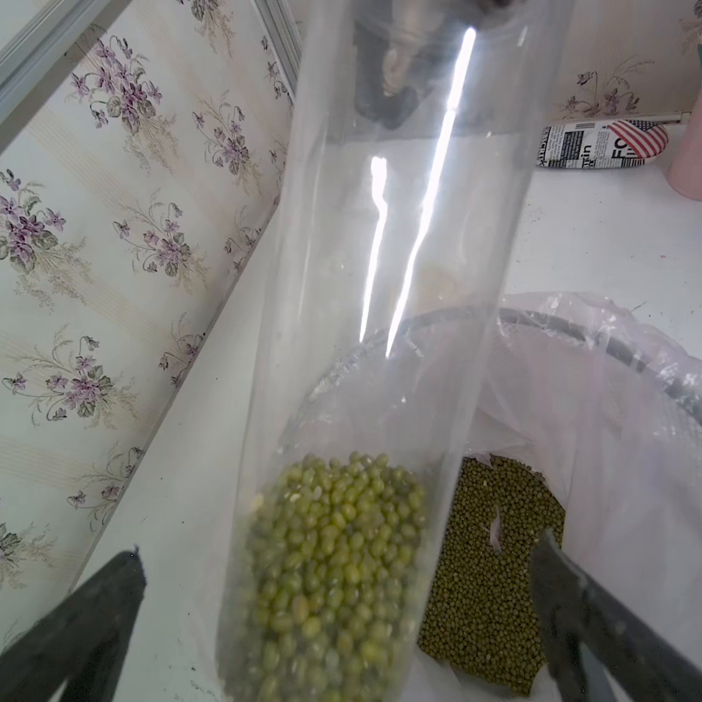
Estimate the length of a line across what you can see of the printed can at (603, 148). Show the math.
Actual size ≈ 6.3 cm
Edges: (602, 120), (604, 168)
Size in pixels = √((604 - 602)² + (168 - 120)²) = 48 px
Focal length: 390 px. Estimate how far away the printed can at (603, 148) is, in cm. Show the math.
Distance = focal length · actual size / size in pixels = 390 · 6.3 / 48 = 51.2 cm
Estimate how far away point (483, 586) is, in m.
0.370
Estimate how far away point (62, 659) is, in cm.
6.8
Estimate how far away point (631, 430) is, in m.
0.191
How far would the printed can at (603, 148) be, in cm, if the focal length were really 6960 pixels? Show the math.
Distance = focal length · actual size / size in pixels = 6960 · 6.3 / 48 = 913.5 cm
